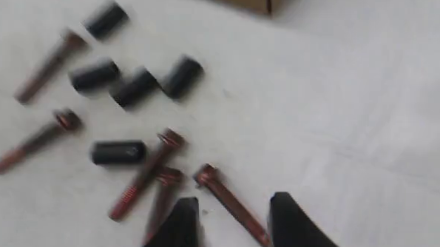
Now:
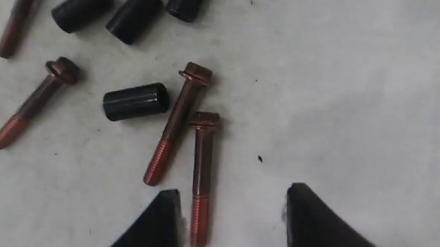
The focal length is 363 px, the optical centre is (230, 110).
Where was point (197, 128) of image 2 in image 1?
[161, 179]
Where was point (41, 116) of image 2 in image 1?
[37, 152]
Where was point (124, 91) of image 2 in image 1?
[111, 142]
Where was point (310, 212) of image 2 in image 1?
on the gripper
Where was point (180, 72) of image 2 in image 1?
[158, 135]
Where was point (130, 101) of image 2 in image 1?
[114, 150]
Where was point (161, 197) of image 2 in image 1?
on the gripper
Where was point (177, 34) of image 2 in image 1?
[162, 106]
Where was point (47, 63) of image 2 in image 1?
[56, 110]
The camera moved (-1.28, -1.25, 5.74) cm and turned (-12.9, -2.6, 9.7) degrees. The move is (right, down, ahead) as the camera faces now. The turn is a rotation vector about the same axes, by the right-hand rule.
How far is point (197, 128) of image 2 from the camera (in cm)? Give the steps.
Same point in image 1: (161, 179)
Lens distortion: small
Corrected for the turn = (161, 179) rotated by (12.9, 2.6, -9.7) degrees = (185, 106)
Parallax in y = 106 - 128 = -22 px
Pixels from centre = 106 - 110 = -4 px
Depth = (focal length * move down - pixels from centre * move ahead) / parallax = (363 * (-1.25) - (-4) * 5.74) / (-22) = (-453.75 - (-22.96)) / (-22) = -430.79 / (-22) = 19.6 cm
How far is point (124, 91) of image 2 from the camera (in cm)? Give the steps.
Same point in image 1: (111, 142)
Lens distortion: small
Corrected for the turn = (111, 142) rotated by (12.9, 2.6, -9.7) degrees = (129, 78)
Parallax in y = 78 - 91 = -13 px
Pixels from centre = 78 - 110 = -32 px
Depth = (focal length * move down - pixels from centre * move ahead) / parallax = (363 * (-1.25) - (-32) * 5.74) / (-13) = (-453.75 - (-183.68)) / (-13) = -270.07 / (-13) = 20.8 cm
